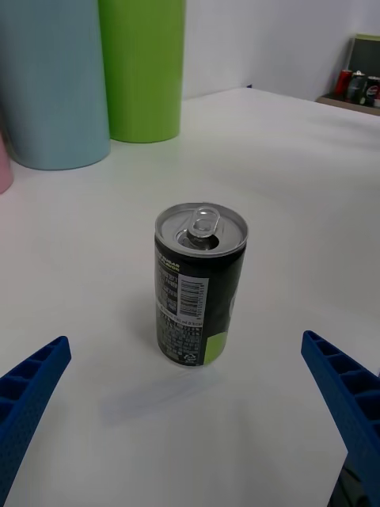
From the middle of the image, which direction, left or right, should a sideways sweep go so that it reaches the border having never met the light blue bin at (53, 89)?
right
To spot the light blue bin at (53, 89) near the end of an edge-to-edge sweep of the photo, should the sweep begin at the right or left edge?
right
